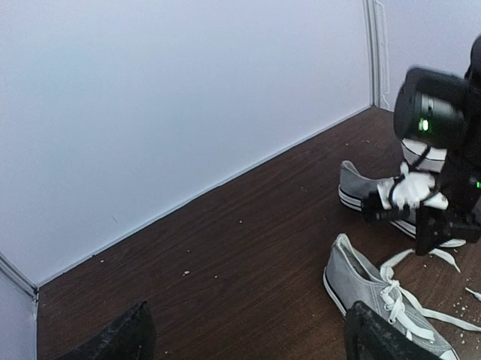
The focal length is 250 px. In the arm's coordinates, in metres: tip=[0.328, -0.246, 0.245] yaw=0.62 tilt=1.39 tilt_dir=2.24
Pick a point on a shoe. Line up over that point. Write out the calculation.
Shoe: at (356, 187)
Where the gripper would land: below the image
Offset right in the image ~ 0.145 m
Offset up in the image ~ 0.288 m
Image right, in the arm's axes = (cos(yaw), sin(yaw)) = (cos(0.62), sin(0.62)) = (0.814, 0.581)
Image up, in the arm's axes = (-sin(yaw), cos(yaw)) = (-0.581, 0.814)
Move = offset right * image right + offset up * image up = 0.145 * (0.814, 0.581) + 0.288 * (-0.581, 0.814) = (-0.049, 0.319) m
New position = tip + move = (0.328, -0.246) + (-0.049, 0.319) = (0.279, 0.073) m
Length of the move = sqrt((-0.049)**2 + 0.319**2) = 0.323 m
Lined up to begin with (within 0.02 m)? 0.323 >= 0.02, so no
